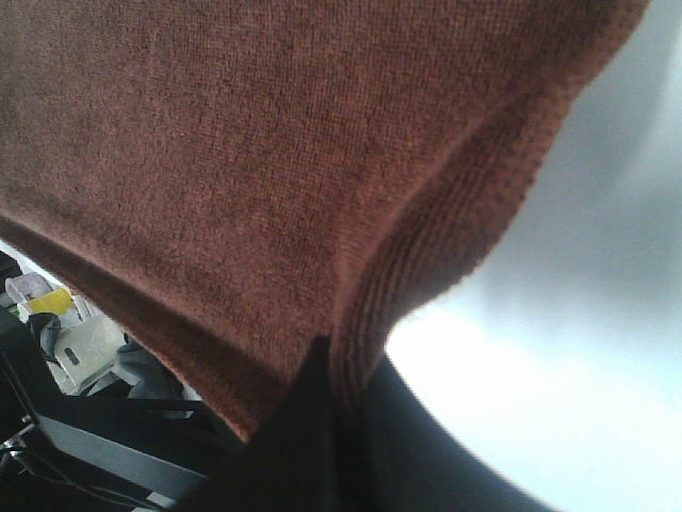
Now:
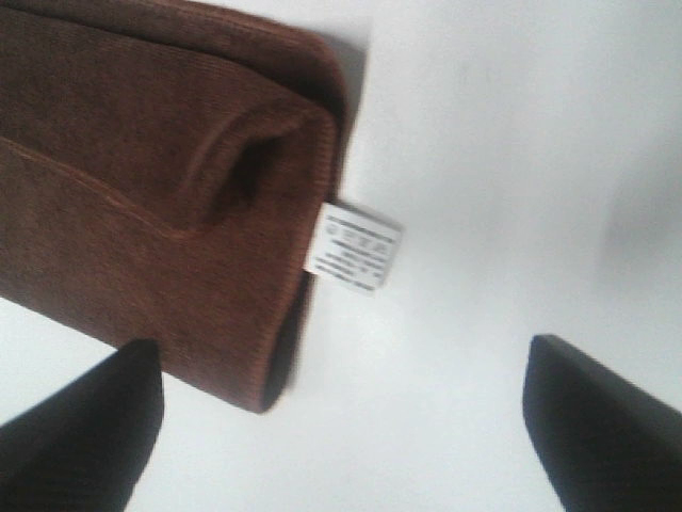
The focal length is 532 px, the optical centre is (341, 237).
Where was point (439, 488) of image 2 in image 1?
out of view
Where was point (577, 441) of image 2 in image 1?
on the gripper
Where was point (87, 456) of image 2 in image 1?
on the gripper
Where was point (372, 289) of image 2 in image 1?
out of view
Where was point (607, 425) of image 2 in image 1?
on the gripper
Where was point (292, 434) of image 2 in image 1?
out of view
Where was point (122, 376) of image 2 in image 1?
on the gripper
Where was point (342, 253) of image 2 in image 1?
out of view
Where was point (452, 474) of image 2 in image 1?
out of view
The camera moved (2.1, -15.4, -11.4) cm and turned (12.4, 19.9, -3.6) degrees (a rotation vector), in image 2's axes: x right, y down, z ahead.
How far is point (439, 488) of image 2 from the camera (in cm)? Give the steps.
Same point in image 1: out of view, so can't triangulate
Depth by eye ≈ 20.7 cm
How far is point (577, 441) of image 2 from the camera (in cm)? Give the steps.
Same point in image 1: it moves with the camera, so can't triangulate
Depth by eye ≈ 9.9 cm
